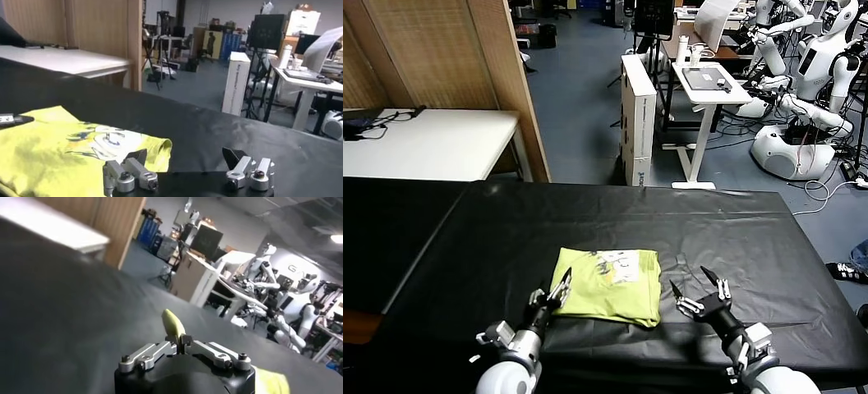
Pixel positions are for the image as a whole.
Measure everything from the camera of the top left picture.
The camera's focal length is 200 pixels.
Is point column 195, row 111 or is point column 216, row 55 the farther one from the camera? Tell me briefly. Point column 216, row 55 is the more distant one.
how about point column 143, row 102, is it farther than 0.5 metres from the camera
(yes/no) Yes
Can you tell me whether point column 236, row 70 or point column 60, row 21 is closer to the camera? Tell me briefly. Point column 236, row 70 sits closer.
Calculate the distance from point column 60, row 21 to point column 195, row 111. Tell me briefly. Best guess: 2.01 metres.
dist point column 236, row 70 to point column 216, row 55? Tell me briefly. approx 5.26 metres
depth from camera for point column 221, row 50
Tell me briefly. I'd say 6.13 metres.
